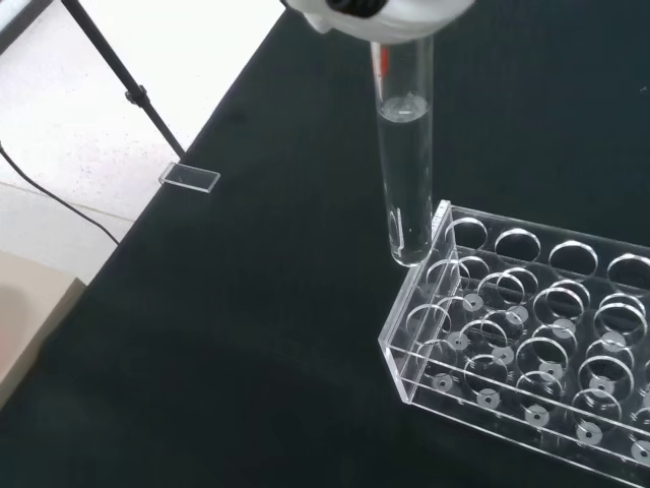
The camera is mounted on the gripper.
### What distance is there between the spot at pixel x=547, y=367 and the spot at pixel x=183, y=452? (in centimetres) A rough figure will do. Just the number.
20

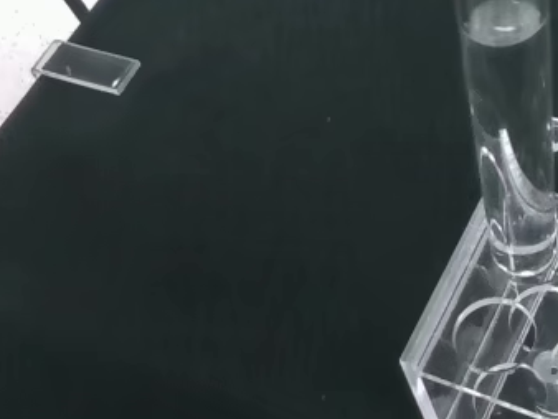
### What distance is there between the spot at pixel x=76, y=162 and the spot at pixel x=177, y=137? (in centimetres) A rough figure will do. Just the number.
4

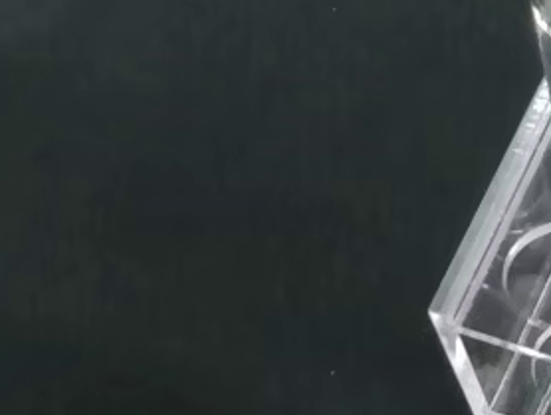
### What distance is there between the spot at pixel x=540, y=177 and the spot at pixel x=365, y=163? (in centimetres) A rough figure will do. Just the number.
10

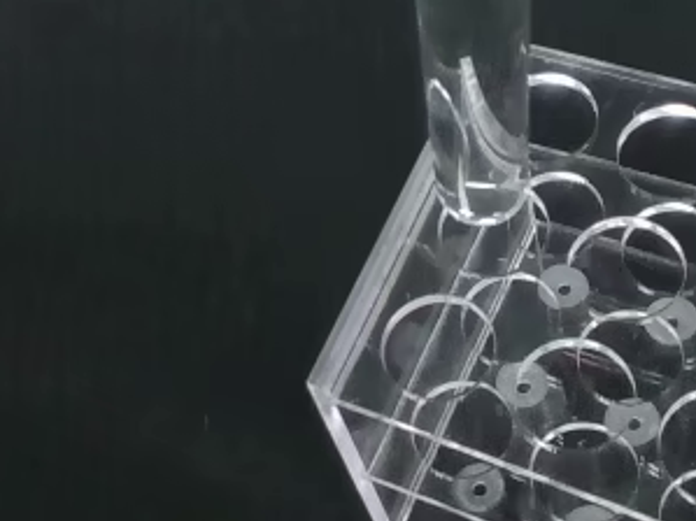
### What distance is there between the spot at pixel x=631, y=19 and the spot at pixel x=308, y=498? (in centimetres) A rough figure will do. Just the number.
14

